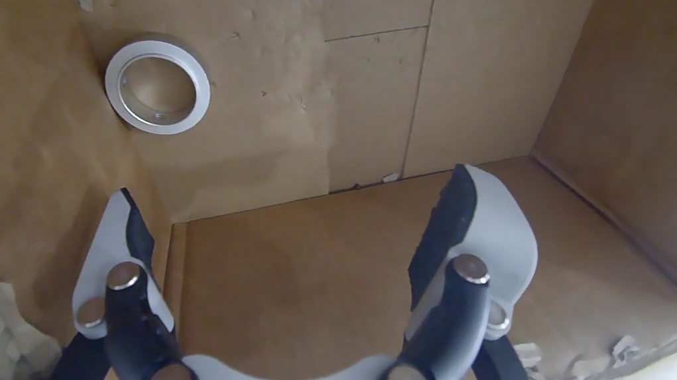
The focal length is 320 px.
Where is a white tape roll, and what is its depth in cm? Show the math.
Location: (125, 92)
Opposite edges: (120, 49), (195, 124)
Size in the image = √((195 - 120)² + (124 - 49)²) = 106 px
True size ≈ 5.0 cm
Depth = focal length × true size / size in the image = 320 × 5.0 / 106 = 15.1 cm
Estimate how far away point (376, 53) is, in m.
0.182
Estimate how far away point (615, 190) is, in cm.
19.0
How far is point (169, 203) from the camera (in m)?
0.218
